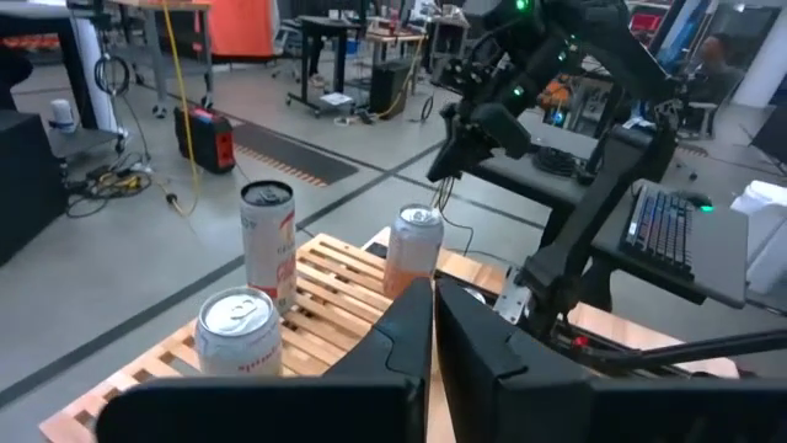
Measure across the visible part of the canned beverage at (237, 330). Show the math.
Physical size ≈ 6.1 cm
Edge pixels: (195, 332), (279, 330)
Apparent size = √((279 - 195)² + (332 - 330)²) = 84 px
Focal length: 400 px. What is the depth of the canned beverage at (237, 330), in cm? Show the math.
Depth = focal length × physical size / apparent size = 400 × 6.1 / 84 = 29.0 cm
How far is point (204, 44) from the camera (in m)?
4.034
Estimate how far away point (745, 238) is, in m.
1.082
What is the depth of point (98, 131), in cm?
301.5
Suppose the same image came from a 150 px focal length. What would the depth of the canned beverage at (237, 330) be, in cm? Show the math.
Depth = focal length × physical size / apparent size = 150 × 6.1 / 84 = 10.9 cm
